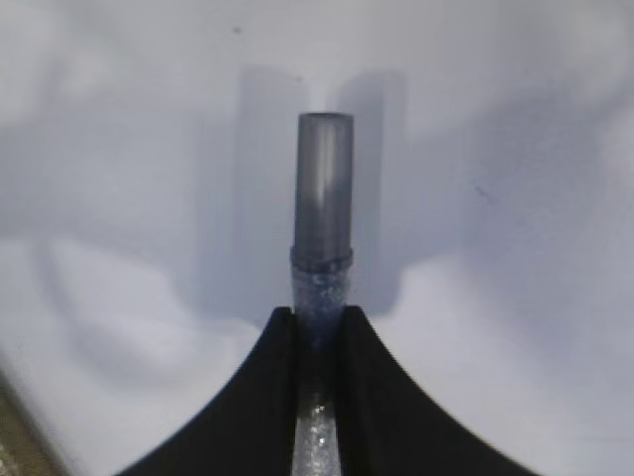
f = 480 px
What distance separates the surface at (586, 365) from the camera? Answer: Estimated at 5.3 inches.
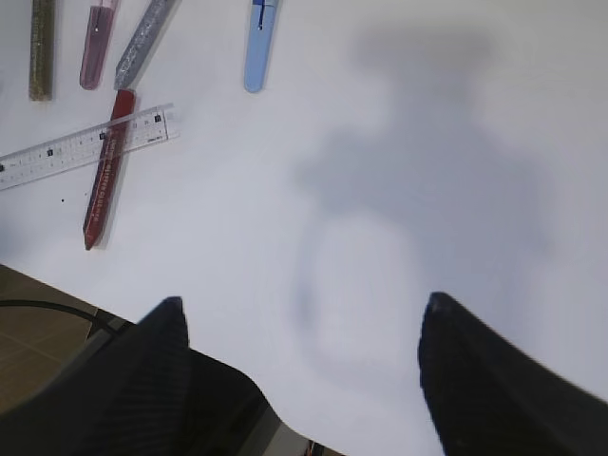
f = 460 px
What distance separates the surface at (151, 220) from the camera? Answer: Estimated at 14.7 inches.
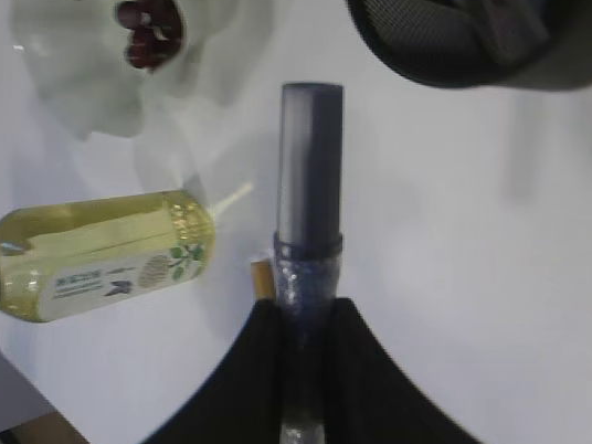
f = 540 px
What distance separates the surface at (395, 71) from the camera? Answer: Estimated at 6.8 inches.
